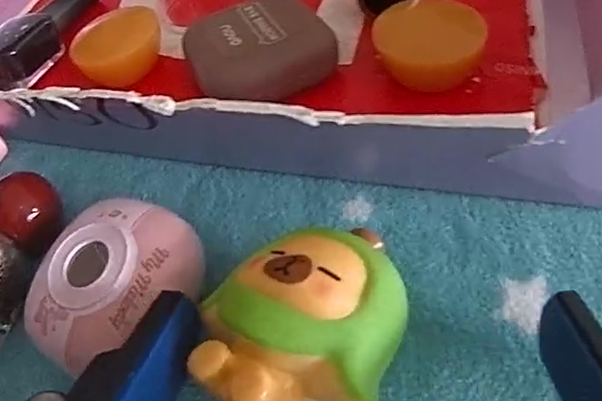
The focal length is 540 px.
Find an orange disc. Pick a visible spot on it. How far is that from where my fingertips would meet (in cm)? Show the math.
Where the fingertips would meet: at (371, 305), depth ≈ 12.9 cm
Orange disc: at (431, 44), depth ≈ 16.4 cm
Ahead = object depth - fingertip depth = 16.4 - 12.9 = 3.5 cm
Right of the fingertips ≈ 1.9 cm
Down from the fingertips ≈ -7.1 cm
Straight-line distance = √(ahead² + right² + down²) = √(3.5² + 1.9² + (-7.1)²) = 8.1 cm
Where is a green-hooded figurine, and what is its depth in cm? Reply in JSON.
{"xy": [304, 325], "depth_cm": 9.5}
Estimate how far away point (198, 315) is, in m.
0.109
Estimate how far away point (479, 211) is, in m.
0.146
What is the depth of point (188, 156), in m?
0.160
